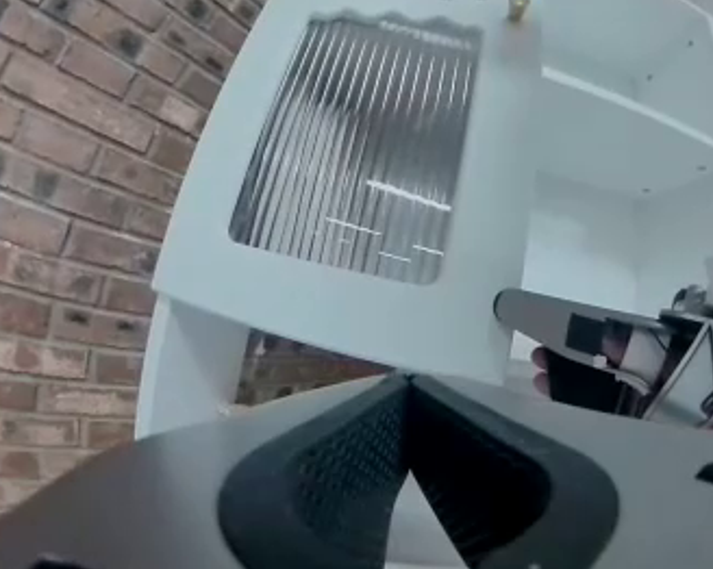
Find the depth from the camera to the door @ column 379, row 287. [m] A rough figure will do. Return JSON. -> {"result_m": 0.26}
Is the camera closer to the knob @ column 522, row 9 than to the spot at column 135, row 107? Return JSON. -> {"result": true}
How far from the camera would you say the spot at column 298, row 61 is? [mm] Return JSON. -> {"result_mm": 277}
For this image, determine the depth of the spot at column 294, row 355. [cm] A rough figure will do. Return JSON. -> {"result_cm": 75}
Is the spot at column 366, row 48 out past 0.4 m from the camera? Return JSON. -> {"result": false}
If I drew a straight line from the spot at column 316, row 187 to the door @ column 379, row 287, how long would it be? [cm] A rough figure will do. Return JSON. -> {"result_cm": 10}
